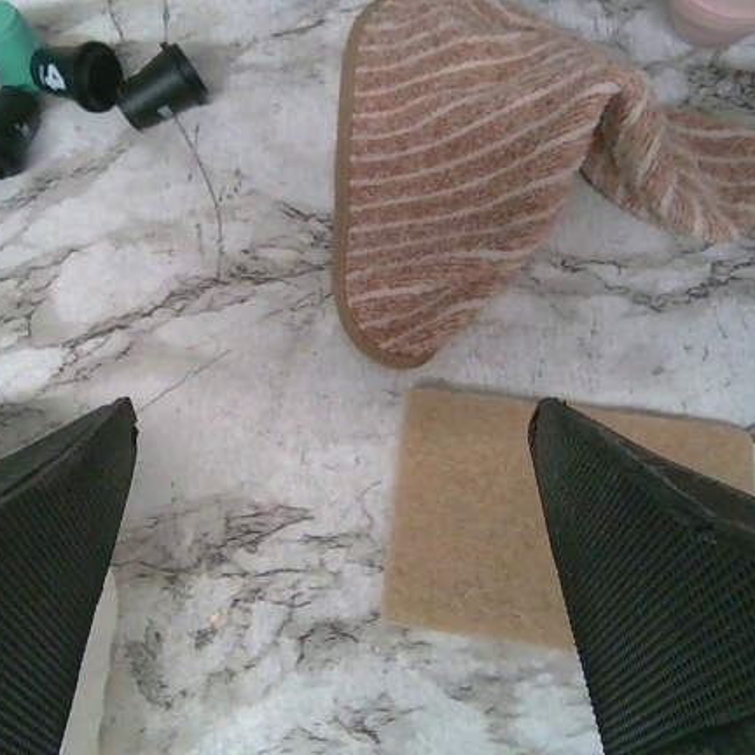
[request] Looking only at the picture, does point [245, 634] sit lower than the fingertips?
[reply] Yes
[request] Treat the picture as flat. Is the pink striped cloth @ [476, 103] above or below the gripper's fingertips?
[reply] Above
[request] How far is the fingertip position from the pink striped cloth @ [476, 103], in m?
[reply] Approximately 0.214 metres
